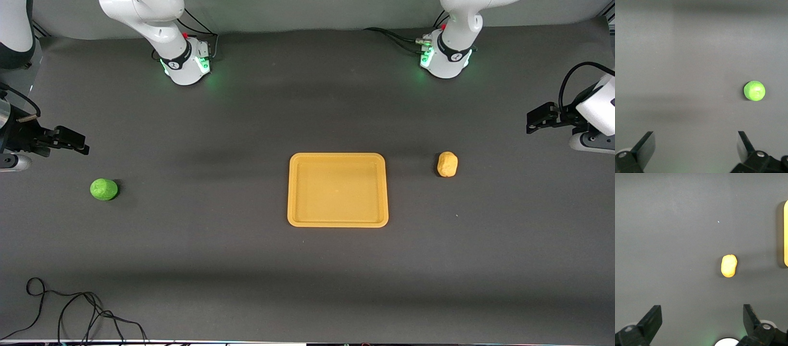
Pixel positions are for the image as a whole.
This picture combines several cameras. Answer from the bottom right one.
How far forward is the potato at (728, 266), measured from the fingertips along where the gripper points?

Approx. 14.7 in

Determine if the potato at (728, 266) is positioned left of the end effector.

No

